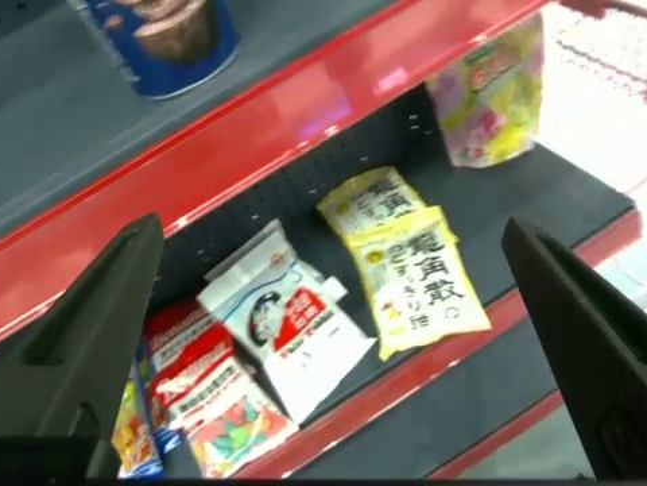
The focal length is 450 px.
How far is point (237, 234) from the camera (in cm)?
68.5
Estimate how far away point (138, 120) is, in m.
0.22
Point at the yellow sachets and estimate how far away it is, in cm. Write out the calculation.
Location: (411, 277)
Endpoints: (362, 278), (456, 237)
Span in pixels = √((456 − 362)² + (278 − 237)²) = 103 px
Physical span ≈ 13.6 cm
Depth = focal length × physical span / span in pixels = 450 × 13.6 / 103 = 59.4 cm
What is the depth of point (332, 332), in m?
0.56
